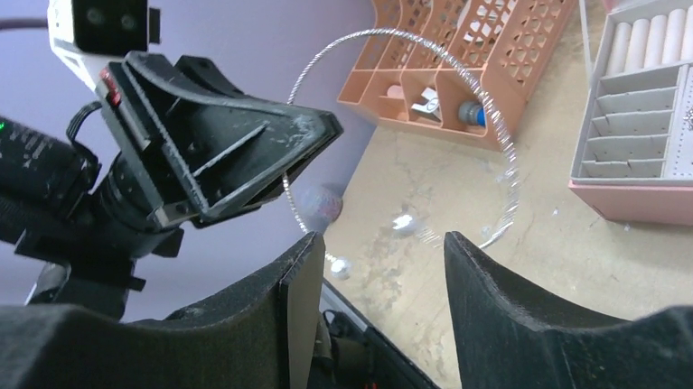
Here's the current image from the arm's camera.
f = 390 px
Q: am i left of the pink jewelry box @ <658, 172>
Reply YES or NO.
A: YES.
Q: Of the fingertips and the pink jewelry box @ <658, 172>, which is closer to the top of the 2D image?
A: The pink jewelry box @ <658, 172>.
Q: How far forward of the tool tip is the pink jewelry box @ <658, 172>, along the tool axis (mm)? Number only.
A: 113
